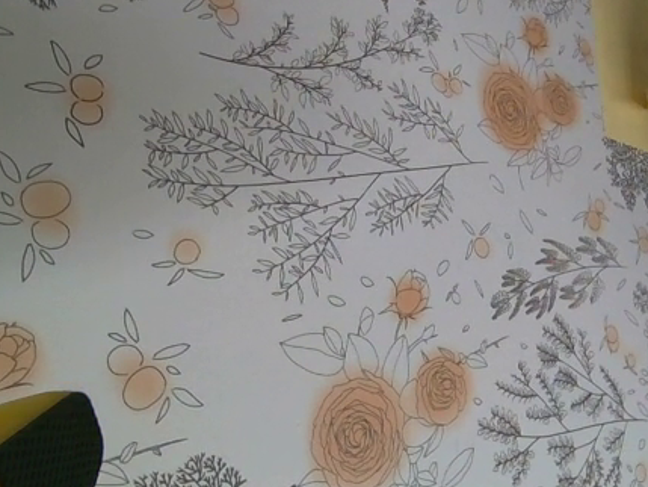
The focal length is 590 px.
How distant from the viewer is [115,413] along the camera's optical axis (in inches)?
6.89

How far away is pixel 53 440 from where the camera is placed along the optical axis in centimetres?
8.8

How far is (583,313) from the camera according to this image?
0.951 ft

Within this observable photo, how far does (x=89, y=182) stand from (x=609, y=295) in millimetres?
257

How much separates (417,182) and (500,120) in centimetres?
6.7

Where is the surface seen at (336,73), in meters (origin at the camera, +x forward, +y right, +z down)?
(0.233, 0.005, -0.068)

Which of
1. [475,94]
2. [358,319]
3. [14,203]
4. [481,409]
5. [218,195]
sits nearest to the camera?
[14,203]

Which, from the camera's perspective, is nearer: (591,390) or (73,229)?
(73,229)

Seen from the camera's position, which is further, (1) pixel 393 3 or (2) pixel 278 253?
(1) pixel 393 3

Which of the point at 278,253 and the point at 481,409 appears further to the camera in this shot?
the point at 481,409

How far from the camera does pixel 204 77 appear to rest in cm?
20.4

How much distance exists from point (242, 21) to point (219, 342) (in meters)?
0.115

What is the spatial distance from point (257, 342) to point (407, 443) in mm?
72

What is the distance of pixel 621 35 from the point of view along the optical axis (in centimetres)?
35.7

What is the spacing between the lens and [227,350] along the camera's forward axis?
0.194 metres

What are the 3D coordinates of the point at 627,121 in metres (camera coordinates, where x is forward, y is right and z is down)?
(0.342, 0.186, -0.074)

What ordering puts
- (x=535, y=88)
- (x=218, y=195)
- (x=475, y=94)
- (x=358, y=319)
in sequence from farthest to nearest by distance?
(x=535, y=88)
(x=475, y=94)
(x=358, y=319)
(x=218, y=195)

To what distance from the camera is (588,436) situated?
27.7 cm

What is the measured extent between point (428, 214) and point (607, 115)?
0.163m

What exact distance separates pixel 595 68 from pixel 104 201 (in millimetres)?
289

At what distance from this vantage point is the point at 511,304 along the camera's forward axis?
10.38 inches

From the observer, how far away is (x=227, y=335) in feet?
0.639

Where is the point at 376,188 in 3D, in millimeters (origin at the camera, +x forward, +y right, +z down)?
(235, 21, -22)
